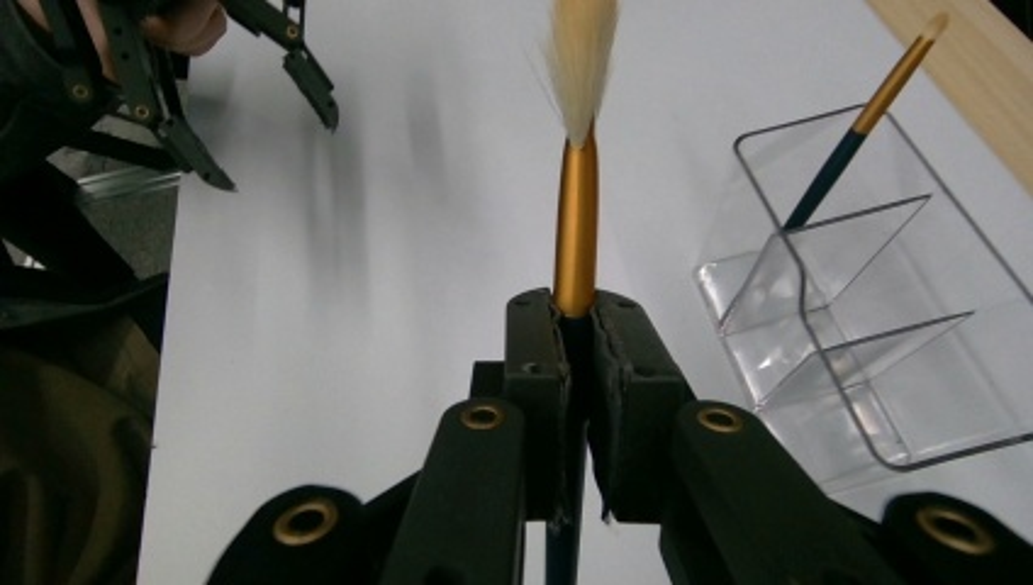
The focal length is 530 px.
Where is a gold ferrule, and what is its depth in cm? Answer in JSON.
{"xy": [578, 179], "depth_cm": 9.0}
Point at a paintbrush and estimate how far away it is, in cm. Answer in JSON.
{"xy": [875, 106], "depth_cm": 20.1}
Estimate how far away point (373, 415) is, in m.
0.28
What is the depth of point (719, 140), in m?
0.34
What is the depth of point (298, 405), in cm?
29.2
